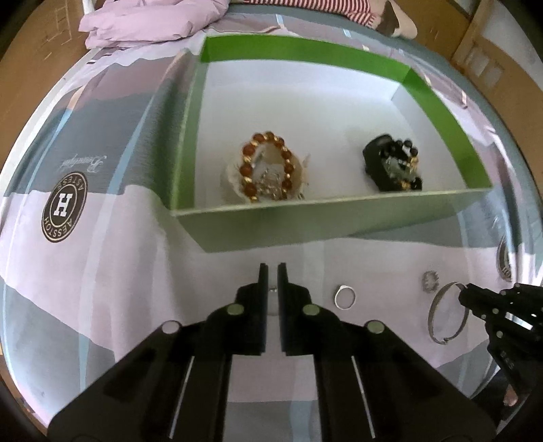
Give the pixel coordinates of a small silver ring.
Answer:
(272, 289)

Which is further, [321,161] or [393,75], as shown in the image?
[393,75]

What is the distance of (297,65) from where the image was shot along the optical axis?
202 mm

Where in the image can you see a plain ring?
(344, 296)

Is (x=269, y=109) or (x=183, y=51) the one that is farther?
(x=183, y=51)

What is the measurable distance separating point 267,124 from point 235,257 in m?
0.14

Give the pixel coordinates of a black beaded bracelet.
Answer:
(393, 163)

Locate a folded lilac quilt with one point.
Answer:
[152, 20]

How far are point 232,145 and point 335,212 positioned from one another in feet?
0.40

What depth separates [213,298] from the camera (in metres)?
0.13

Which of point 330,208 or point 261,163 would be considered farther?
point 261,163

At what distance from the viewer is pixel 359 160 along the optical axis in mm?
193

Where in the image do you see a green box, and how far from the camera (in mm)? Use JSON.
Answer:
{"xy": [322, 221], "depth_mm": 113}

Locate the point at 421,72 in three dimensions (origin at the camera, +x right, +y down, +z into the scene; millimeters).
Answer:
(427, -408, 369)

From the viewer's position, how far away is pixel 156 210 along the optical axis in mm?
133

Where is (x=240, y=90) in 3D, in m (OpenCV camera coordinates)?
(-0.038, -0.151, 0.217)

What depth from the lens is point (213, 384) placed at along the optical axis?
4.4 centimetres

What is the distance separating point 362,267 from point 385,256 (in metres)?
0.03

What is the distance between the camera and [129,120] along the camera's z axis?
187mm

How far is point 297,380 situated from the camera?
114mm

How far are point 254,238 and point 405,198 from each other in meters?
0.09

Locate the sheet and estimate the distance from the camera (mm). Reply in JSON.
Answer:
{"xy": [101, 272], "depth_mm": 124}

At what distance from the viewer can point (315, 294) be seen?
0.14m
